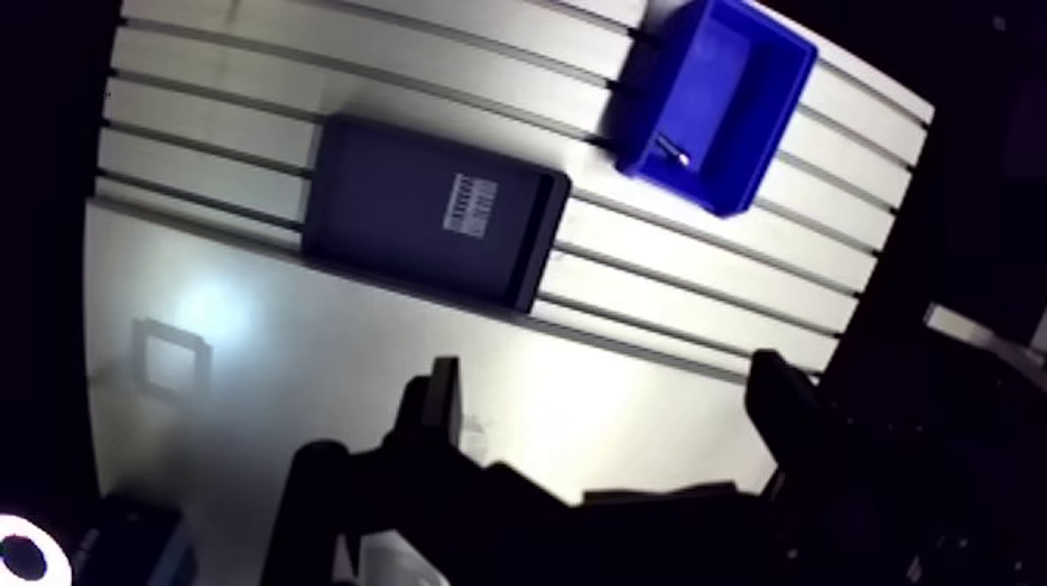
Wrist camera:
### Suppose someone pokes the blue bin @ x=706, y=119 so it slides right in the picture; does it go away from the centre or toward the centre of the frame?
Away from the centre

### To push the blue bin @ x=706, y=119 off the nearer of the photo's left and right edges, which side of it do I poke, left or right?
Left

